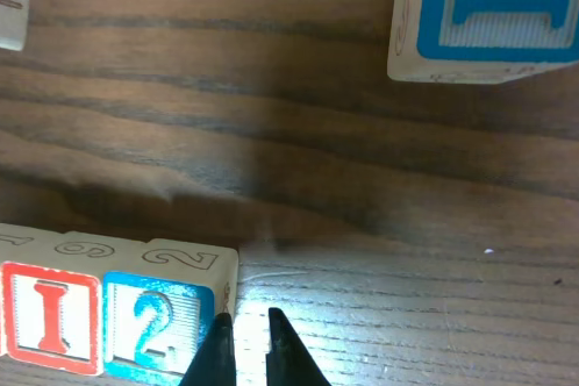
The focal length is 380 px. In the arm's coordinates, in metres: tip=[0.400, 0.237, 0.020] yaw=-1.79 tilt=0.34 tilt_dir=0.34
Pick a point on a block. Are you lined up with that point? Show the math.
Block: pixel (169, 286)
Going straight down, the gripper lands at: (254, 305)
Gap right in the image ~ -0.016 m
Gap up in the image ~ 0.016 m
Image right, in the arm's axes = (cos(yaw), sin(yaw)) = (cos(-1.79), sin(-1.79)) = (-0.217, -0.976)
Image up, in the arm's axes = (-sin(yaw), cos(yaw)) = (0.976, -0.217)
Move = gap right * image right + gap up * image up = -0.016 * (-0.217, -0.976) + 0.016 * (0.976, -0.217) = (0.019, 0.012) m
Target = tip + move = (0.400, 0.237) + (0.019, 0.012) = (0.419, 0.249) m
Distance to move = sqrt(0.019**2 + 0.012**2) = 0.022 m
Lined up (within 0.02 m)? 0.022 >= 0.02, so no
